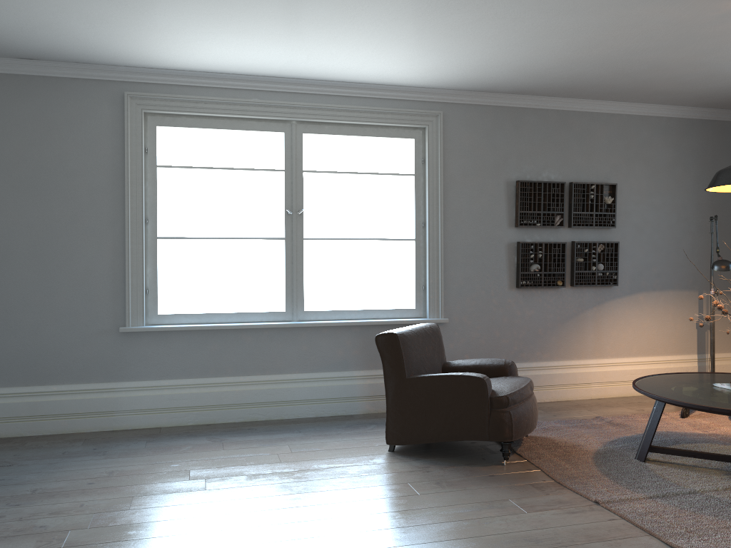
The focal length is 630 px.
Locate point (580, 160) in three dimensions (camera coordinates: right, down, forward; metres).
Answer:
(1.98, -1.01, 5.84)

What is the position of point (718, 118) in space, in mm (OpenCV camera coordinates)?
(3464, -1483, 6212)

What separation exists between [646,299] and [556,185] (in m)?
1.43

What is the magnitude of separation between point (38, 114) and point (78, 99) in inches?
11.9

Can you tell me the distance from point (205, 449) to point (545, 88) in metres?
3.97

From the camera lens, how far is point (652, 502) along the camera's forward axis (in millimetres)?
3207

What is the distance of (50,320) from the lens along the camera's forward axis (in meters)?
4.70

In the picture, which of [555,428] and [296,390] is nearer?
[555,428]

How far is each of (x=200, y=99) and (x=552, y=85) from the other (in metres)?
2.90

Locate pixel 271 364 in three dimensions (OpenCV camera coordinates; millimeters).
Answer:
(-758, 768, 5114)

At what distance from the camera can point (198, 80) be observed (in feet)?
16.2

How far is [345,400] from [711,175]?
420 centimetres

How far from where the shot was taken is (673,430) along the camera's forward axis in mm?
4575

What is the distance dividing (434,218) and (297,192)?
1.20m

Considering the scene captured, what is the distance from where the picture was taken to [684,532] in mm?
2844

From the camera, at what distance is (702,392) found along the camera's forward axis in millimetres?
3635

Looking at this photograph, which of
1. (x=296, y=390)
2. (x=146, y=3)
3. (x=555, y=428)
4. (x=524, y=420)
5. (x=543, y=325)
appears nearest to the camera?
(x=146, y=3)

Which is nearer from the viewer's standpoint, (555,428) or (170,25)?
(170,25)

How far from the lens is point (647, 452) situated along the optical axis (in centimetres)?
386

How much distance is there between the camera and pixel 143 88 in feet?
16.0

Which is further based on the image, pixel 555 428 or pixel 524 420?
pixel 555 428

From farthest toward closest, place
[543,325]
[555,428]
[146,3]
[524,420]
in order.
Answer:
[543,325]
[555,428]
[524,420]
[146,3]

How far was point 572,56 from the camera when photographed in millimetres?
4577
